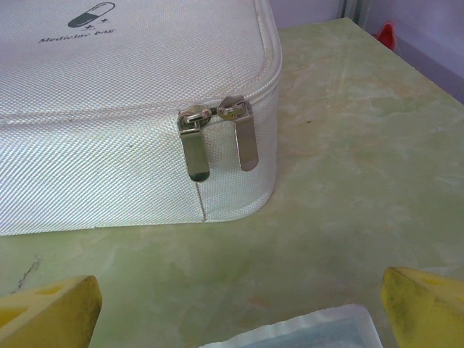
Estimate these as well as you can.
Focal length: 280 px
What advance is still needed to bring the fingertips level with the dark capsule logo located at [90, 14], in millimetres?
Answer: approx. 167 millimetres
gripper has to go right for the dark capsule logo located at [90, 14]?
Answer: no
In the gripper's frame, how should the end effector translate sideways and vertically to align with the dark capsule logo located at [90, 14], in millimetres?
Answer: left by 107 millimetres / up by 93 millimetres
